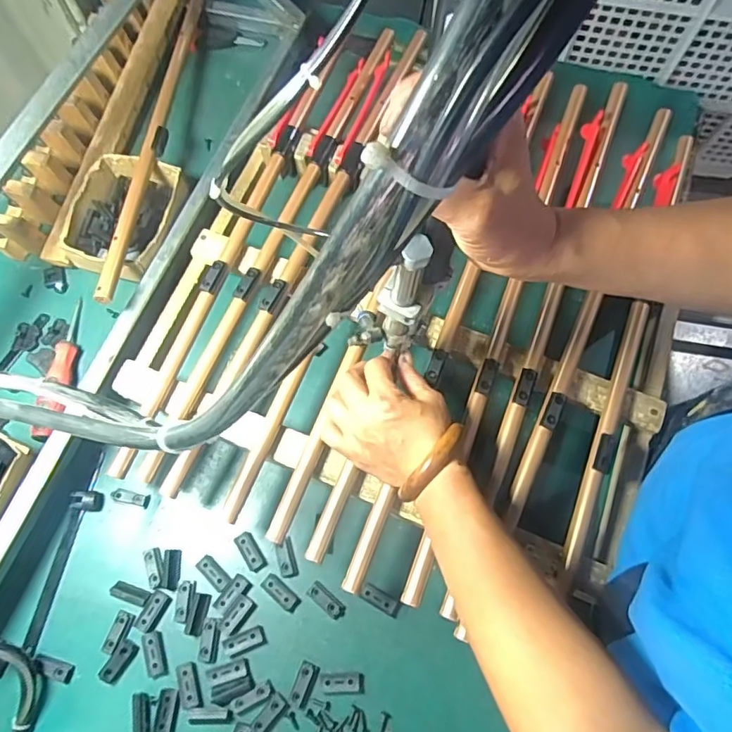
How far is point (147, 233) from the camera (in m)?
0.587
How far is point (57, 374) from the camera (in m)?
0.551
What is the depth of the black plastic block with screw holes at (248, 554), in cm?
51.0
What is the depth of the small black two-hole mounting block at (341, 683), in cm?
47.1
